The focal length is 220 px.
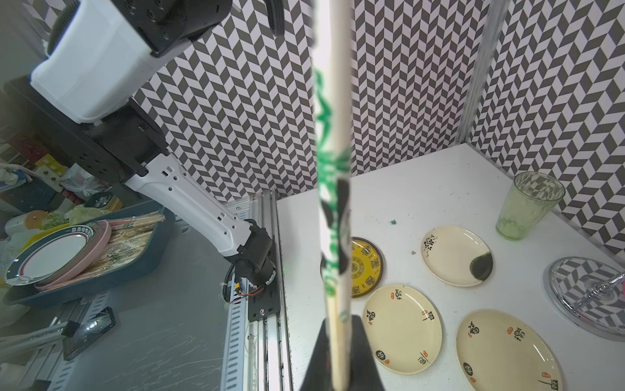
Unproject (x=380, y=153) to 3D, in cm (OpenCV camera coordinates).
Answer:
(18.0, -17.0, 77.1)

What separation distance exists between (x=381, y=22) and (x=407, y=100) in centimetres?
21.5

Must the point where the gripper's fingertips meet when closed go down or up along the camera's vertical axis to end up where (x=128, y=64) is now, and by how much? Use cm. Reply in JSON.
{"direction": "up", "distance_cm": 16.5}

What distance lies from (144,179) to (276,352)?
36.5 cm

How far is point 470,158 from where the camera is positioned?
748 millimetres

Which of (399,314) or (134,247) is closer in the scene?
(399,314)

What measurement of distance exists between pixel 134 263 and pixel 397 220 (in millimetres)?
696

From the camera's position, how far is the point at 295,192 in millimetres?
782

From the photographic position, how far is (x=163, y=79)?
0.493 metres

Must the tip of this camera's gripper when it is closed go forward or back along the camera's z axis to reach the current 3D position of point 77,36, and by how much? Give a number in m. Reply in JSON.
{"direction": "forward", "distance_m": 0.086}

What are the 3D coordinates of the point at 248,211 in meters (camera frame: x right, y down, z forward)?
(-0.261, 0.019, 0.698)

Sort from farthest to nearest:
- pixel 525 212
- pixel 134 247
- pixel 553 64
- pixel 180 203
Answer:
1. pixel 134 247
2. pixel 553 64
3. pixel 525 212
4. pixel 180 203

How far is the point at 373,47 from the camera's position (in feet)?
1.809

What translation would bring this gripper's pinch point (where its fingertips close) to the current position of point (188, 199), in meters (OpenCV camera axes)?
(-0.225, -0.058, 0.251)

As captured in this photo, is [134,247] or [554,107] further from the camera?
[134,247]

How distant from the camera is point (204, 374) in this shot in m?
0.425

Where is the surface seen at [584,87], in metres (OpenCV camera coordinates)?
(0.519, -0.226, 0.444)

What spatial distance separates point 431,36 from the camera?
1.864 feet

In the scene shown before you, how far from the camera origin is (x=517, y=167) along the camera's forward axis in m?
0.634

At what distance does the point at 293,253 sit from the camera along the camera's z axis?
1.909ft

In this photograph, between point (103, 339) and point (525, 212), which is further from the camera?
point (103, 339)

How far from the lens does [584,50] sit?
1.417 ft

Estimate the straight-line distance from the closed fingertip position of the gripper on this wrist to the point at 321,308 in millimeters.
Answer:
420

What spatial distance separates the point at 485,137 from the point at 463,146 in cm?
8.0

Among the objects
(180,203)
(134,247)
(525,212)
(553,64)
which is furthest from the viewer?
(134,247)

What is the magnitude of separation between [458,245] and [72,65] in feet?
2.236

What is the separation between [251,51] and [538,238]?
795mm
